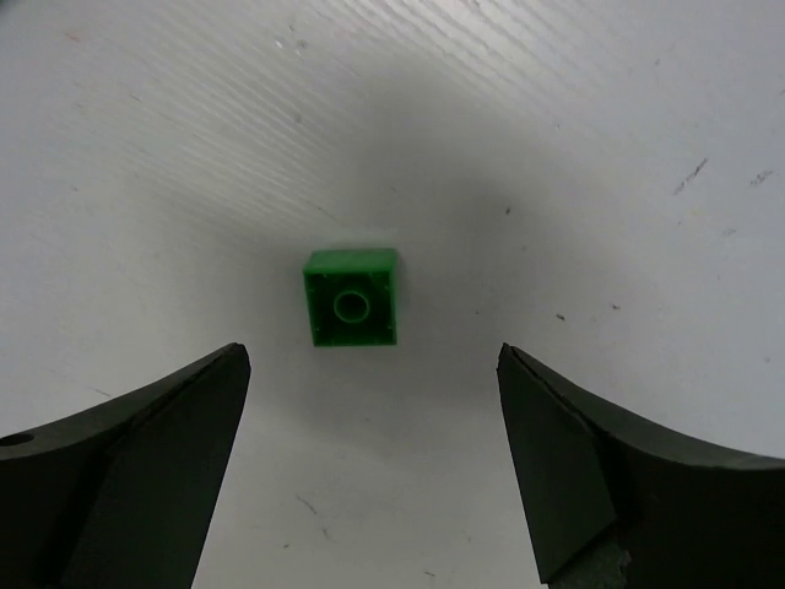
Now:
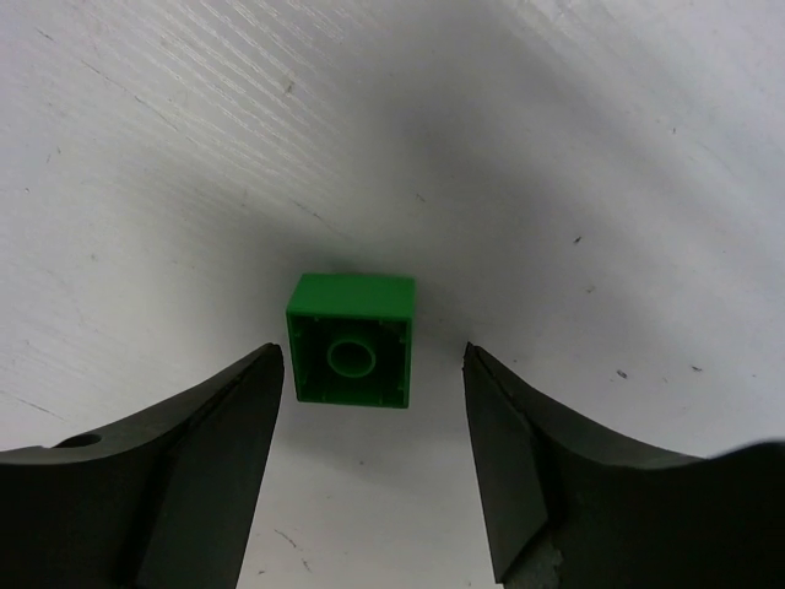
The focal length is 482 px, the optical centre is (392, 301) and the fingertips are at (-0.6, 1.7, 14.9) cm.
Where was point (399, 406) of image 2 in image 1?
[390, 343]
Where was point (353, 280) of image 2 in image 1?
[350, 251]
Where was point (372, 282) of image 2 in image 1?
[364, 252]
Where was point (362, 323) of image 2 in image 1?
[357, 278]
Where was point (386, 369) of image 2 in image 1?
[378, 313]
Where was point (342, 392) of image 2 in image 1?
[347, 336]
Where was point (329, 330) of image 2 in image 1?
[335, 287]
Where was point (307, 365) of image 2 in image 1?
[319, 314]
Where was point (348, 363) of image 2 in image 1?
[350, 311]
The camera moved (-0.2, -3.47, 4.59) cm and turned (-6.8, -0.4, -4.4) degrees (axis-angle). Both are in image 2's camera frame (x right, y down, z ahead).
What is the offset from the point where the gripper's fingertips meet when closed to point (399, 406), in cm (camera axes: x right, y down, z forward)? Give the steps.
Same point in image 1: (390, 343)
Lens distortion: small
With the camera's turn undone = (390, 343) rotated by (6.8, 0.4, 4.4) degrees = (392, 286)
Parallax in y = 286 - 406 = -120 px
Pixels from centre = 286 - 301 = -15 px
Depth = (focal length × move down - pixels from centre × move ahead) / parallax = (482 × (-3.47) - (-15) × 4.59) / (-120) = (-1672.54 - (-68.85)) / (-120) = -1603.69 / (-120) = 13.4 cm
Right of the camera = (x - centre x) × depth / focal length = (399 - 392) × 13.4 / 482 = 0.2 cm
Down from the camera = (y - centre y) × depth / focal length = (406 - 301) × 13.4 / 482 = 2.9 cm
Offset = (right, down, depth) - fingertips = (0.2, 2.9, 13.4) - (-0.6, 1.7, 14.9) = (0.8, 1.2, -1.5) cm
Between the fingers? yes
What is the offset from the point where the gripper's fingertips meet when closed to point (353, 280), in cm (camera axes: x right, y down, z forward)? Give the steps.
Same point in image 1: (350, 251)
Lens distortion: small
With the camera's turn undone = (350, 251) rotated by (6.8, 0.4, 4.4) degrees = (359, 189)
Parallax in y = 189 - 280 = -91 px
Pixels from centre = 189 - 301 = -112 px
Depth = (focal length × move down - pixels from centre × move ahead) / parallax = (482 × (-3.47) - (-112) × 4.59) / (-91) = (-1672.54 - (-514.08)) / (-91) = -1158.46 / (-91) = 12.7 cm
Right of the camera = (x - centre x) × depth / focal length = (353 - 392) × 12.7 / 482 = -1.0 cm
Down from the camera = (y - centre y) × depth / focal length = (280 - 301) × 12.7 / 482 = -0.6 cm
Offset = (right, down, depth) - fingertips = (-1.0, -0.6, 12.7) - (-0.6, 1.7, 14.9) = (-0.4, -2.3, -2.2) cm
Between the fingers? no
